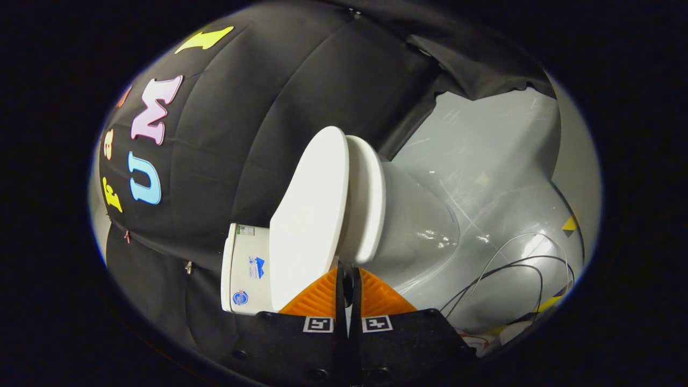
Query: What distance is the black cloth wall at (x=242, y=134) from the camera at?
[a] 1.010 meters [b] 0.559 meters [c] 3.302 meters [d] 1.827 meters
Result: b
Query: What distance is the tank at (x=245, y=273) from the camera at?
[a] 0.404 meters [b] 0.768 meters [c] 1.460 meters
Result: a
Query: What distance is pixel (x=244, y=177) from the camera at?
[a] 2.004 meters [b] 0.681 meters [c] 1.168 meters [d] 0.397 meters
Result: b
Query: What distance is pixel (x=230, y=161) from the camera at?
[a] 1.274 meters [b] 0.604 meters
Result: b
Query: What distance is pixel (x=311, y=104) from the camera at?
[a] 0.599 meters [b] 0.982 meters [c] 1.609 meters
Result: a
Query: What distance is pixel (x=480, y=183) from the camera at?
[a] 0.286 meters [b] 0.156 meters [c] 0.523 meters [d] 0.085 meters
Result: c
